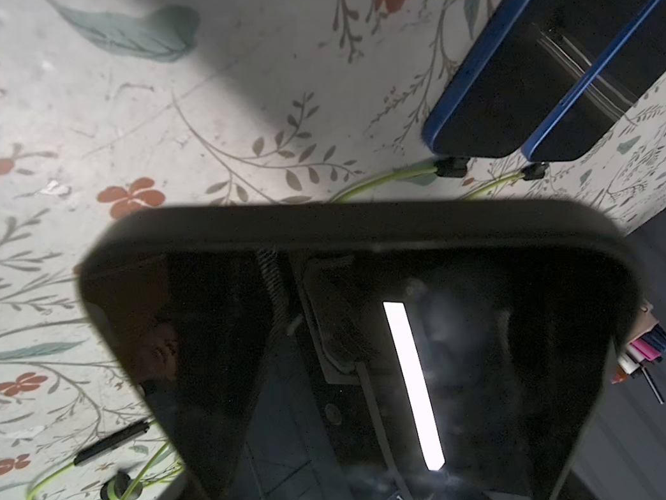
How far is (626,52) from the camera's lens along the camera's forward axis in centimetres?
18.7

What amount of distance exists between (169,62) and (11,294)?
0.086 m

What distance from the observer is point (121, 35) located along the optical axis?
0.310 ft

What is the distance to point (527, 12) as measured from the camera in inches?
5.36

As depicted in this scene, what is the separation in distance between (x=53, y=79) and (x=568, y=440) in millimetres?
119

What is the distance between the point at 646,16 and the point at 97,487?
40.0 centimetres

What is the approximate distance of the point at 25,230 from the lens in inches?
4.86

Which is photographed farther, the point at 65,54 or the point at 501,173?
the point at 501,173

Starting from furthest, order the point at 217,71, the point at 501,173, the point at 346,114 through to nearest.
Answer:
the point at 501,173 > the point at 346,114 > the point at 217,71

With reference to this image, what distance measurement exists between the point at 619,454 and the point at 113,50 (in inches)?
30.72

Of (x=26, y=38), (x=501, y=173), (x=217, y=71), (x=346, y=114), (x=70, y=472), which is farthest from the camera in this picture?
(x=70, y=472)

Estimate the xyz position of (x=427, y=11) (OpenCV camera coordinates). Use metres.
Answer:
(0.029, -0.069, 0.128)

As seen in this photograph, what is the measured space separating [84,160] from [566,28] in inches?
6.54

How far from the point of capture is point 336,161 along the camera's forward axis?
0.163 m

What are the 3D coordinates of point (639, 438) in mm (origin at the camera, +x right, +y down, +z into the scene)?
(461, 264, 611)

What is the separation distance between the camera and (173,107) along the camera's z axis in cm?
11.5

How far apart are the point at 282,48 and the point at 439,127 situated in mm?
76

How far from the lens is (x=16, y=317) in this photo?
147 millimetres

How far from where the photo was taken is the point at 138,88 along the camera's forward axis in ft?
0.347

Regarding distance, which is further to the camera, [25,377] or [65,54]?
[25,377]

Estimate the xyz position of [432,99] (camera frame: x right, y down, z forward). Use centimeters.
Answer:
(3.9, -5.5, 16.2)

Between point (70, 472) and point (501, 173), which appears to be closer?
point (501, 173)

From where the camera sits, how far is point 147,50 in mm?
100
